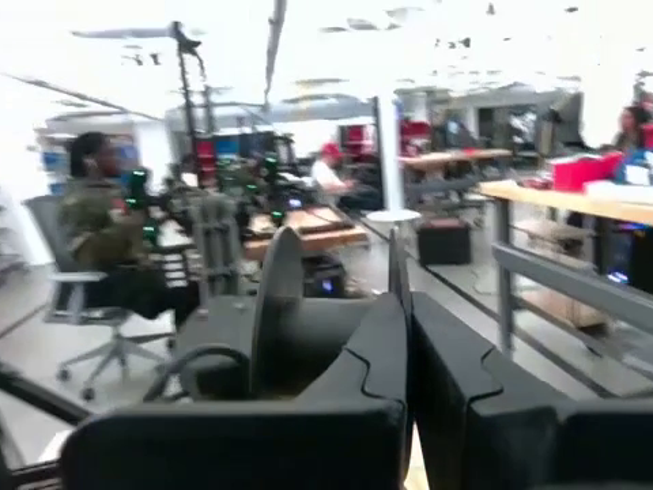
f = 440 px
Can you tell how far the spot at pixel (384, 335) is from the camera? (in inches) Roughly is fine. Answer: 3
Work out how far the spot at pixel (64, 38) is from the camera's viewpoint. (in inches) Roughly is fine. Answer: 203
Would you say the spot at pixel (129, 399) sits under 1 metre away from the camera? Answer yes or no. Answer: no
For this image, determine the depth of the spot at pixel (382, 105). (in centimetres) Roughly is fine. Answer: 341
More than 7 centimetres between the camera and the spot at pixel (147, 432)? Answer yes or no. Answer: no
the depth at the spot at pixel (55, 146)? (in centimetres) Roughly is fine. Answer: 530
